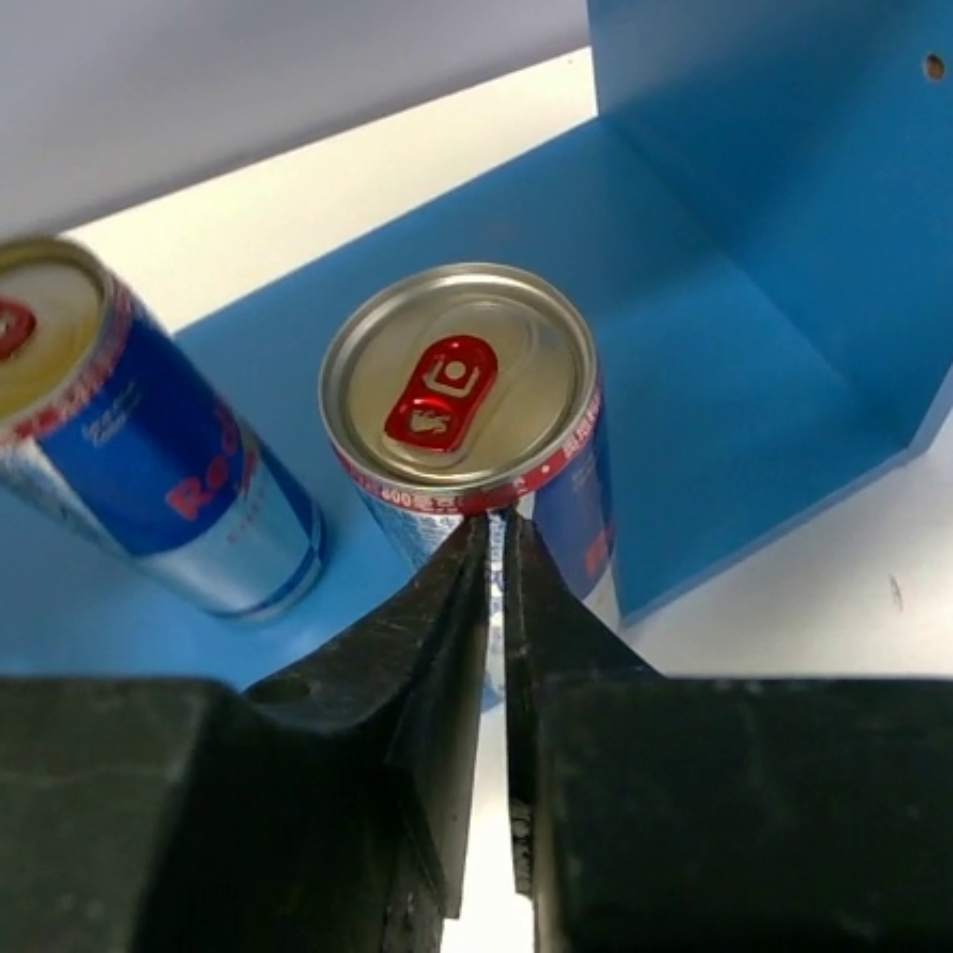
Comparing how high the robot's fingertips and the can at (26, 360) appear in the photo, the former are lower.
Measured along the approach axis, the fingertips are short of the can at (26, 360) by 42 mm.
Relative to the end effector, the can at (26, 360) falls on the left.
